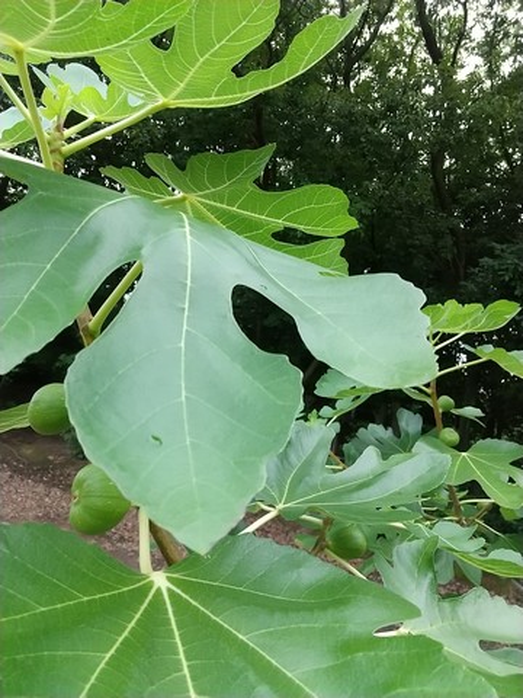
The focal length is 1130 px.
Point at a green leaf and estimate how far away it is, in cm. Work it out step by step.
Position in the image: (247, 201)
Edge pixels: (105, 169), (352, 227)
Size in pixels = √((352 − 105)² + (227 − 169)²) = 254 px
True size ≈ 16.6 cm
Distance = focal length × true size ÷ size in pixels = 1130 × 16.6 ÷ 254 = 73.9 cm
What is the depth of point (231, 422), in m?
0.479
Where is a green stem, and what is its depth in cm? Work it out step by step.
Position in the image: (34, 109)
Edge pixels: (16, 51), (50, 169)
Size in pixels = √((50 − 16)² + (169 − 51)²) = 123 px
True size ≈ 6.3 cm
Distance = focal length × true size ÷ size in pixels = 1130 × 6.3 ÷ 123 = 57.9 cm
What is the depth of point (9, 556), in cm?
52.2
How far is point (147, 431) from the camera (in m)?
0.469
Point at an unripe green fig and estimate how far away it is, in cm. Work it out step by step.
Position in the image: (96, 502)
Edge pixels: (89, 464), (102, 532)
Size in pixels = √((102 − 89)² + (532 − 464)²) = 69 px
True size ≈ 3.6 cm
Distance = focal length × true size ÷ size in pixels = 1130 × 3.6 ÷ 69 = 59.0 cm
